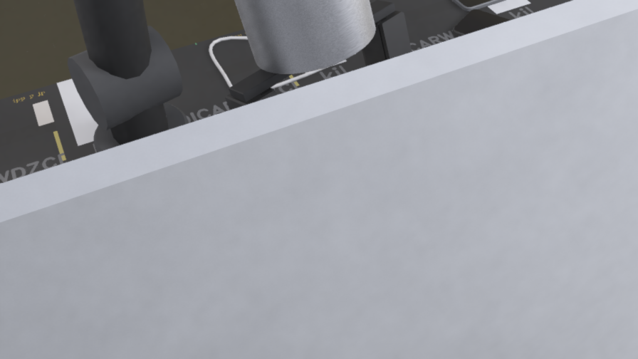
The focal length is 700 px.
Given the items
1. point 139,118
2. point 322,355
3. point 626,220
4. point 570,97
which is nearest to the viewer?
point 570,97

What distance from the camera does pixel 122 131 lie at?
0.847m

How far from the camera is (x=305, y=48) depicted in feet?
1.264

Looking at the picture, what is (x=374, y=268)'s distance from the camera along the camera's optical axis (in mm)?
372

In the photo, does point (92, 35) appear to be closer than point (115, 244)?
No

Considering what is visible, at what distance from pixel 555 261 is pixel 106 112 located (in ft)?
1.722

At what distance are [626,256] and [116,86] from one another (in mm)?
550

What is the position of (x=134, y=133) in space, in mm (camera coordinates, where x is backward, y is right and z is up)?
(-848, -223, 56)

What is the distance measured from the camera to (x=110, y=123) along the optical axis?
800mm

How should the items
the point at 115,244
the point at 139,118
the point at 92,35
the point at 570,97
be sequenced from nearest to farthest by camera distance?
the point at 115,244 < the point at 570,97 < the point at 92,35 < the point at 139,118

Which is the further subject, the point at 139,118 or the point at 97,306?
the point at 139,118

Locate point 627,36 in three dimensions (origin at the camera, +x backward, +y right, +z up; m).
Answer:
(-0.336, 0.148, 0.069)

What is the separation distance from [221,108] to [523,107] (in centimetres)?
67.3

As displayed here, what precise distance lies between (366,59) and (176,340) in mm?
228

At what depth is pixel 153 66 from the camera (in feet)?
2.626

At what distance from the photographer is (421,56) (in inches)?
12.04

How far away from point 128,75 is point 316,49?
0.453 metres

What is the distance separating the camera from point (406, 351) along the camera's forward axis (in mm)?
453

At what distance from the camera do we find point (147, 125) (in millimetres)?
846

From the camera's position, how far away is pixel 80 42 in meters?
2.403

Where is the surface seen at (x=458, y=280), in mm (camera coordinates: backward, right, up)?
(-421, 84, -61)

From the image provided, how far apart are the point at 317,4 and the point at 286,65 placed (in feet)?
0.131
